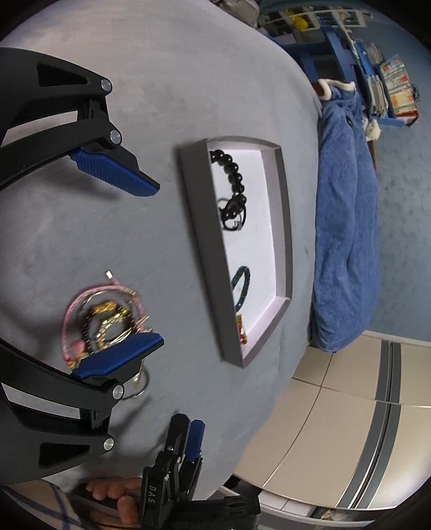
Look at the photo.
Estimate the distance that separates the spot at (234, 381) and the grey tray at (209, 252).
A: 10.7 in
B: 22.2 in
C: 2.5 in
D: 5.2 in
A
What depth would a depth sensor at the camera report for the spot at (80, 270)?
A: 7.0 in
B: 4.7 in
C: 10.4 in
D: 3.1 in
B
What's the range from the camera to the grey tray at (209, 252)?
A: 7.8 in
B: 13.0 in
A
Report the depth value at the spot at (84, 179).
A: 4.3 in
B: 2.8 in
A
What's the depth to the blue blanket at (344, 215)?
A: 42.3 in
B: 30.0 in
B
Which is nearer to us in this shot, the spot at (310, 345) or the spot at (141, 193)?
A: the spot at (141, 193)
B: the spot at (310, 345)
A
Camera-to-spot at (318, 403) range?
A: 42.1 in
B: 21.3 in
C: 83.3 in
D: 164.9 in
A
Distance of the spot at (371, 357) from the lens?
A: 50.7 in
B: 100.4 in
A
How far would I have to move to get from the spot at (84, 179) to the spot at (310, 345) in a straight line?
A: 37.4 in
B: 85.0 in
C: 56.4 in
C
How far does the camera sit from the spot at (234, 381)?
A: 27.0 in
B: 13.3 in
B
